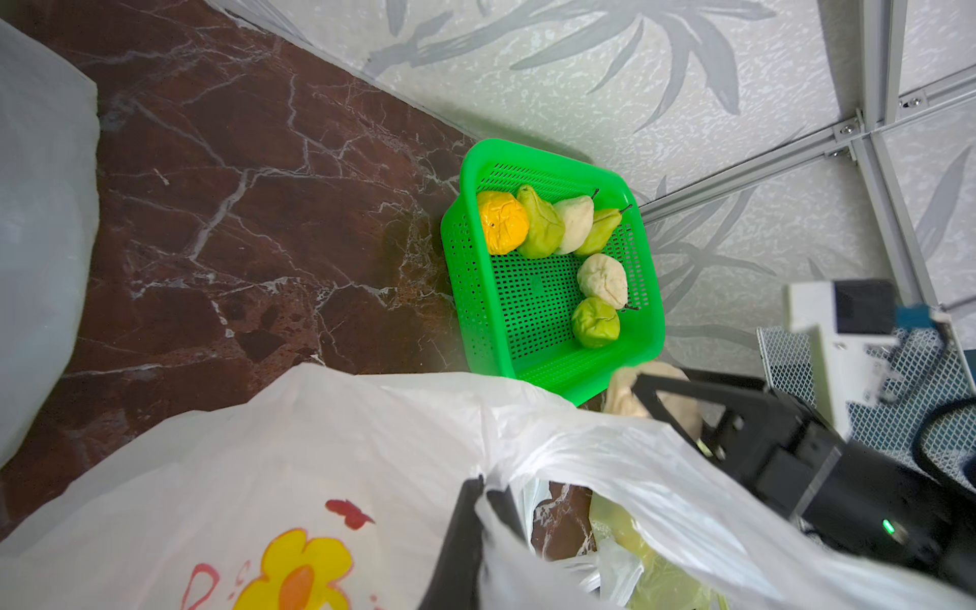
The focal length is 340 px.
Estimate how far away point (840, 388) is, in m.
0.200
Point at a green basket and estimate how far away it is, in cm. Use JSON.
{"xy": [516, 297], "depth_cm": 46.0}
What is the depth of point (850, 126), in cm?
51.5
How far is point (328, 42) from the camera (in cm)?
35.6
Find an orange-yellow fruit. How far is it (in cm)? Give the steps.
Pixel: (503, 214)
Edges: (498, 192), (511, 249)
Size in pixels = √((511 − 498)² + (249 − 192)²) = 58 px
Physical size ≈ 6.2 cm
Depth = focal length × physical size ÷ size in pixels = 340 × 6.2 ÷ 58 = 36.3 cm
